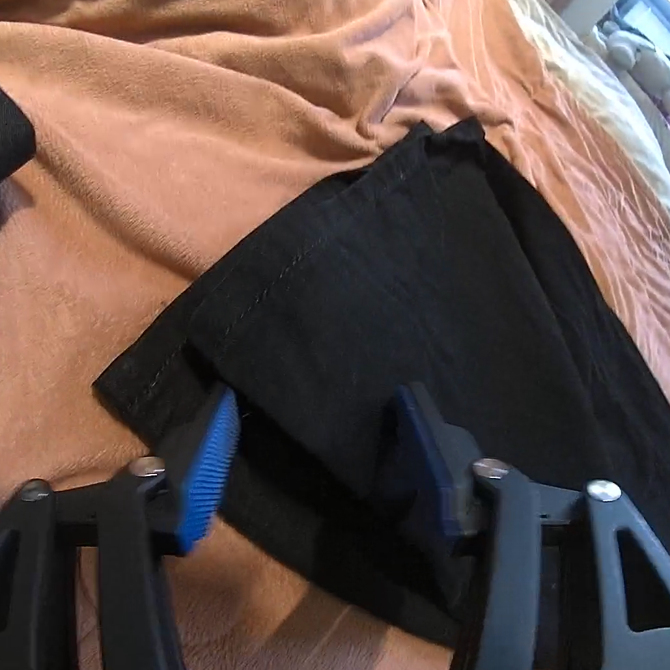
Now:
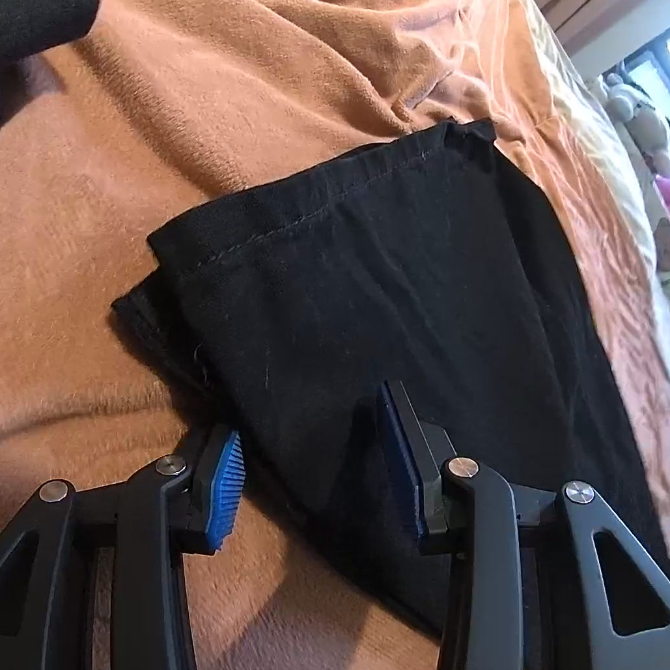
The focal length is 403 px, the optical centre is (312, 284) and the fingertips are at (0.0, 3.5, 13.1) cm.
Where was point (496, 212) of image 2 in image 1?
[492, 207]
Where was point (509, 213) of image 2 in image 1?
[504, 207]
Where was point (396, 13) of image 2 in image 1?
[342, 31]
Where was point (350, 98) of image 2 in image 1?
[307, 133]
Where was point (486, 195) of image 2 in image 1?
[481, 191]
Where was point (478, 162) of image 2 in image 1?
[470, 161]
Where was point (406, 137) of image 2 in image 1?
[379, 160]
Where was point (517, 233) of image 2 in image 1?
[515, 225]
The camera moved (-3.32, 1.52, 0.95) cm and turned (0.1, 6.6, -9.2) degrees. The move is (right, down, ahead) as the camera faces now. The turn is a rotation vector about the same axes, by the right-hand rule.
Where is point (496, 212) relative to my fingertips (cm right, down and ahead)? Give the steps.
Match in image 1: (492, 207)
Lens distortion: too large to triangulate
Estimated depth ~ 20.5 cm
Right of the camera ~ 10.2 cm
Down from the camera ~ -4.0 cm
Offset = (right, down, depth) - fingertips = (10.2, -4.0, 20.5) - (0.0, 3.5, 13.1) = (10.2, -7.5, 7.4) cm
Between the fingers? no
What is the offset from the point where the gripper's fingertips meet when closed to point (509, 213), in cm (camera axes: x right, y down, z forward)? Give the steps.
Match in image 1: (504, 207)
Lens distortion: too large to triangulate
Estimated depth ~ 21.1 cm
Right of the camera ~ 11.4 cm
Down from the camera ~ -4.1 cm
Offset = (right, down, depth) - fingertips = (11.4, -4.1, 21.1) - (0.0, 3.5, 13.1) = (11.4, -7.6, 8.0) cm
Between the fingers? no
